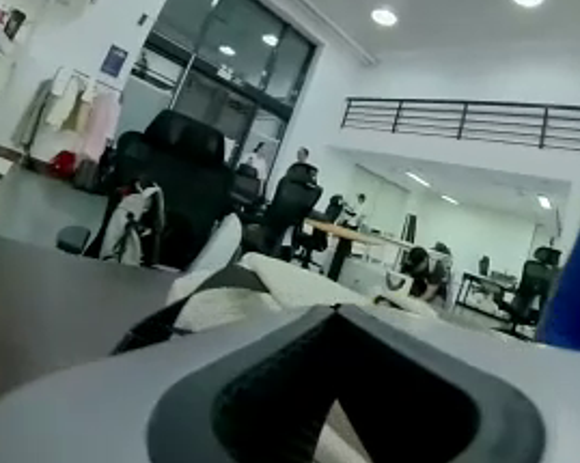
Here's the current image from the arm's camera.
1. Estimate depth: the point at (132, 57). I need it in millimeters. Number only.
4355
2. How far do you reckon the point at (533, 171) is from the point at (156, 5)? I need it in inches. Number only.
261.9
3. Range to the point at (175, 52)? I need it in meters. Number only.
4.931
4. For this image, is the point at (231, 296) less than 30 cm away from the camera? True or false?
true
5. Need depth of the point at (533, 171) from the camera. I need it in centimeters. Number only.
420.6
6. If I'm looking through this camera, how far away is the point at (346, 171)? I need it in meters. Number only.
7.697
